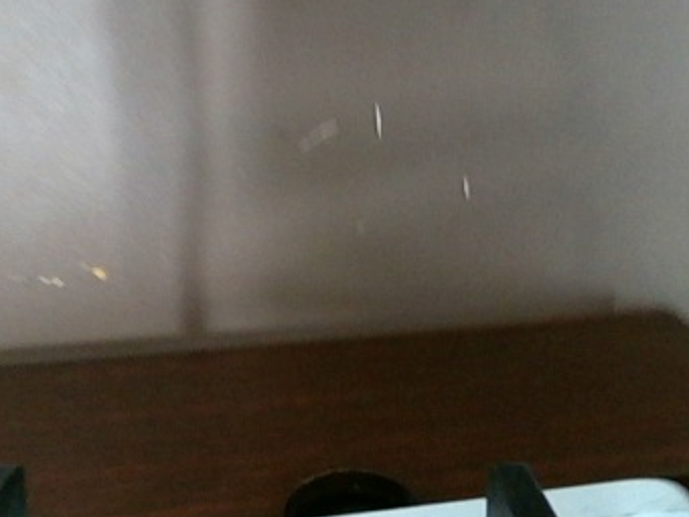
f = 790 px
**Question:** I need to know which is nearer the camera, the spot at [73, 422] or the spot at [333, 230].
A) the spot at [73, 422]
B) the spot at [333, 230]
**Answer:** A

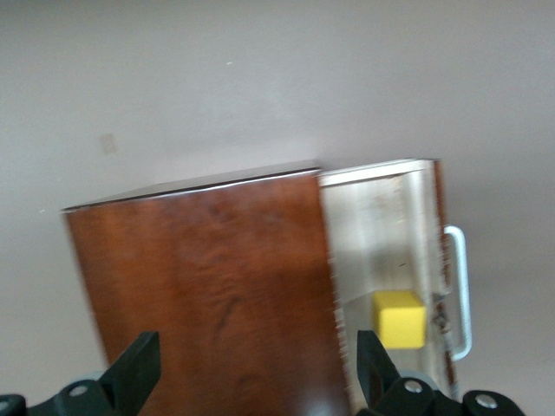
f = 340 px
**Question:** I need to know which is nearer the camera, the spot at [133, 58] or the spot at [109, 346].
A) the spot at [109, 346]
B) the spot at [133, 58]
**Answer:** A

